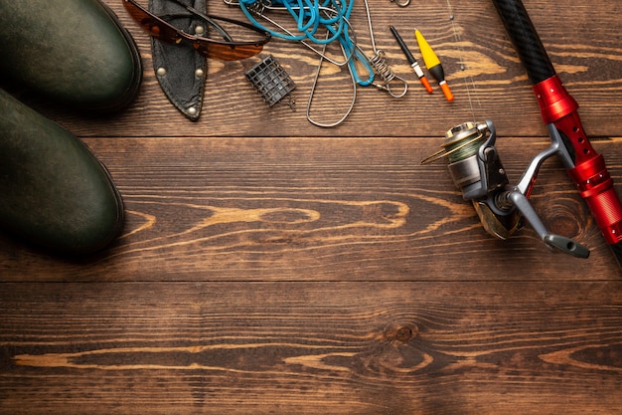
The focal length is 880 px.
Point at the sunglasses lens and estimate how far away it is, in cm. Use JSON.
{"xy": [228, 51], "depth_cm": 74.3}
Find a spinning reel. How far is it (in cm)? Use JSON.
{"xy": [497, 185], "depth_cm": 71.8}
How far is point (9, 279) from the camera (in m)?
0.756
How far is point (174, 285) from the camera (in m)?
0.761
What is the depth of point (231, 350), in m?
0.760
